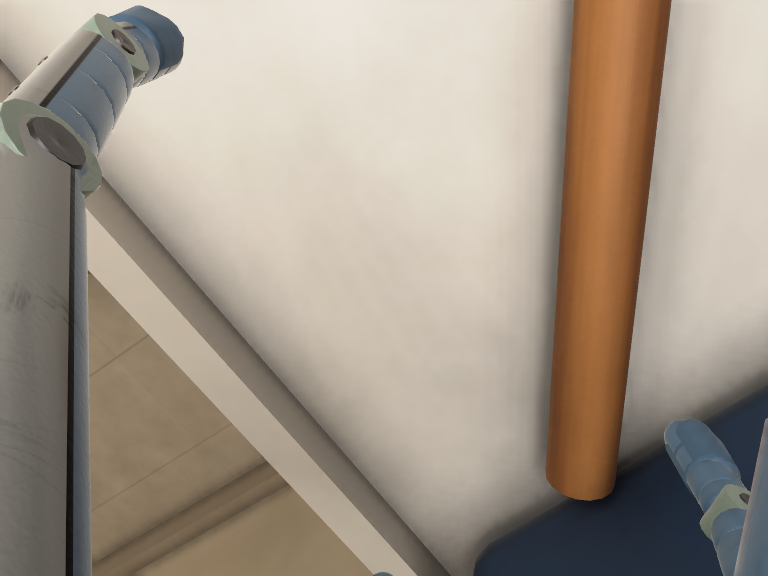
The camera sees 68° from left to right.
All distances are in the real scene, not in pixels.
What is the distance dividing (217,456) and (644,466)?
1347 mm

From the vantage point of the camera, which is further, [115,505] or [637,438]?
[115,505]

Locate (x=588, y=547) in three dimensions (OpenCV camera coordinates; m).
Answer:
(0.103, 0.130, 0.285)

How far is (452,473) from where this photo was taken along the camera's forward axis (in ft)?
1.09

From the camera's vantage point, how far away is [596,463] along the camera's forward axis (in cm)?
28.4

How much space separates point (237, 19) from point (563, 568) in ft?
0.99

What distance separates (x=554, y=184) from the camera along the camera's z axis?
0.882ft

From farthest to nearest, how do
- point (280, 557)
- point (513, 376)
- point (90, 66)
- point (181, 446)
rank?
1. point (181, 446)
2. point (280, 557)
3. point (513, 376)
4. point (90, 66)

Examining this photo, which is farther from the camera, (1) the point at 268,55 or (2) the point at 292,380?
(2) the point at 292,380

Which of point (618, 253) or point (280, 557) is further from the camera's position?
point (280, 557)

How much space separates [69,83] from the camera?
0.08 metres

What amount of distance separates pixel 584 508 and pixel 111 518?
1.60 m

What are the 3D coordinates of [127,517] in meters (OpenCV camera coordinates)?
(-0.701, 0.627, 1.554)

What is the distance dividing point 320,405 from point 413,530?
0.342 feet

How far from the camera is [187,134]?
26.3cm

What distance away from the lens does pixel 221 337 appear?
0.28m

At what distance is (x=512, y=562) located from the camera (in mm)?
309

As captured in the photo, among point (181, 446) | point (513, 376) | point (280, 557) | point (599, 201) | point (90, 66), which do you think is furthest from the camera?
point (181, 446)

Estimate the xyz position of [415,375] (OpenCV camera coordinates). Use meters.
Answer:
(0.017, 0.047, 0.308)

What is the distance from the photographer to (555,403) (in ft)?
0.94

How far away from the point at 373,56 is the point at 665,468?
0.25 m

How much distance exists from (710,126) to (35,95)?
0.27 metres

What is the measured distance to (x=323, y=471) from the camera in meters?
0.30
